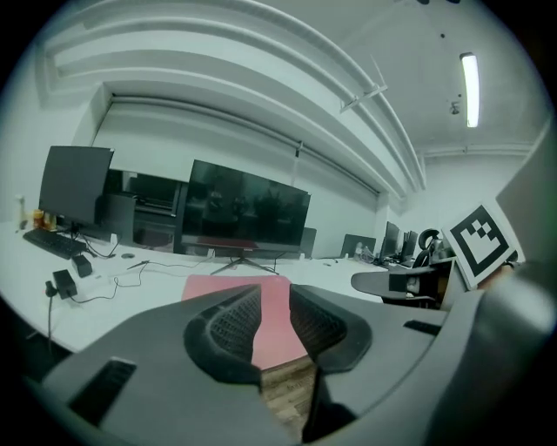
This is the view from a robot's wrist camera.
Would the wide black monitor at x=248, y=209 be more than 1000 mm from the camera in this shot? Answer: Nope.
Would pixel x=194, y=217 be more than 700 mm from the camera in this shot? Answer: Nope.
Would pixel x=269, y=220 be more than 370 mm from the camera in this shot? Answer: Yep.
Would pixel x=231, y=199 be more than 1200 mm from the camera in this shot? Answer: Nope.
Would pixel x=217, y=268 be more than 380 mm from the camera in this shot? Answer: Yep.
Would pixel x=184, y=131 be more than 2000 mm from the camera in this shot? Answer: Nope.
